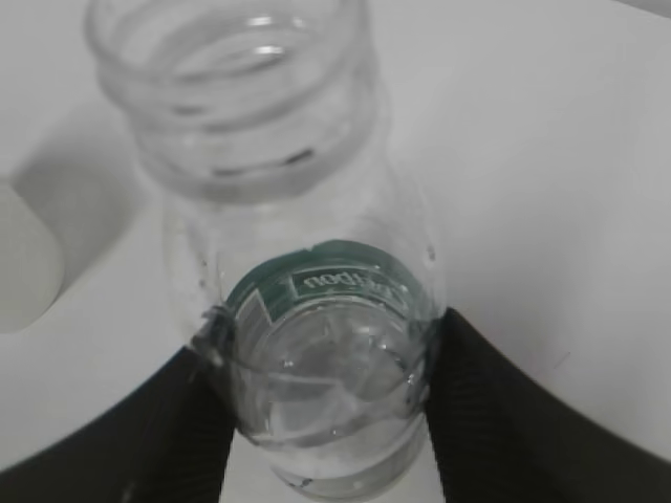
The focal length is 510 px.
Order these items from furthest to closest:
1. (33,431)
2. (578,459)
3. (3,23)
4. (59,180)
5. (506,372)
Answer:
(3,23) > (59,180) > (33,431) > (506,372) > (578,459)

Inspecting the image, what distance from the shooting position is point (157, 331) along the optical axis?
0.750ft

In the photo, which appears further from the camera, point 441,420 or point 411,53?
point 411,53

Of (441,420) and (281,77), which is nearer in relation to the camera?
(441,420)

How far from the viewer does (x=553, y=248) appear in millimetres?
236

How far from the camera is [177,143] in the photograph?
0.928 ft

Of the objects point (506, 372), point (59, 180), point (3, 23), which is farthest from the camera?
point (3, 23)

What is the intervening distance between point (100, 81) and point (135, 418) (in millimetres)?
271

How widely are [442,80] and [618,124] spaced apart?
9.2cm

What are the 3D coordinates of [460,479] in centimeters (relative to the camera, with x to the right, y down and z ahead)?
(2.3, 4.6, 9.6)

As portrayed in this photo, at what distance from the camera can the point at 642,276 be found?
0.229m

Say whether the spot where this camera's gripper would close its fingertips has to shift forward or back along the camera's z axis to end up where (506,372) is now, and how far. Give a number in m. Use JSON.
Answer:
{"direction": "back", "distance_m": 0.032}

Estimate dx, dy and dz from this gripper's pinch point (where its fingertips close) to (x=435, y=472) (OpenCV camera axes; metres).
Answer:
(0.039, 0.066, 0.077)

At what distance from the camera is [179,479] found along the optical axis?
0.074 m

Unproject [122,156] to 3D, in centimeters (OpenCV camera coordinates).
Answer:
(-11.4, -4.0, 27.3)

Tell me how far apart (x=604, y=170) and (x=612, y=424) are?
12.0cm

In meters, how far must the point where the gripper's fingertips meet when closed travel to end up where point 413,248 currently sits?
0.127

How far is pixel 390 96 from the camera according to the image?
0.282 metres

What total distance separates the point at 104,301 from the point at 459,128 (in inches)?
7.62

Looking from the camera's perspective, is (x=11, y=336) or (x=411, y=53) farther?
(x=411, y=53)

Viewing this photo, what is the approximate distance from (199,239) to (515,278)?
0.493 feet

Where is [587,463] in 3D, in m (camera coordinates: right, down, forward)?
(0.031, 0.028, 0.063)

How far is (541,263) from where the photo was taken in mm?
233

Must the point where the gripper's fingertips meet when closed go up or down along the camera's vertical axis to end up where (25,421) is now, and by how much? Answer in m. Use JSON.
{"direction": "down", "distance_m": 0.053}

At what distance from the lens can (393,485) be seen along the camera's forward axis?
194mm

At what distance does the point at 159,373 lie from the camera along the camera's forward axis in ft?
0.293

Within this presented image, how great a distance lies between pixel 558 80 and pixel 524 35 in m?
0.036
